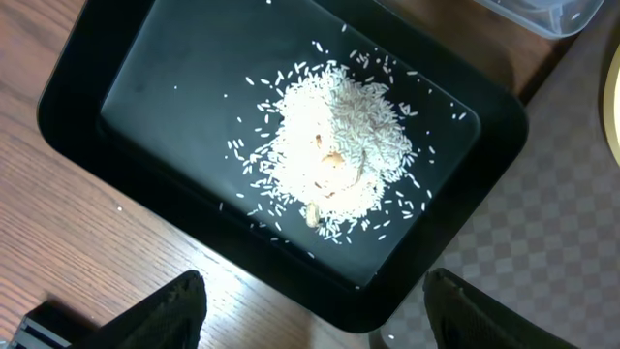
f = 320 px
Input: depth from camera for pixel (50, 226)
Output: 26.1 cm
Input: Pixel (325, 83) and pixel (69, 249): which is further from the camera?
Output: Pixel (69, 249)
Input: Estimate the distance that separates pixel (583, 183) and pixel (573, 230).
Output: 3.6 cm
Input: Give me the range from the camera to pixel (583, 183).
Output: 22.7 cm
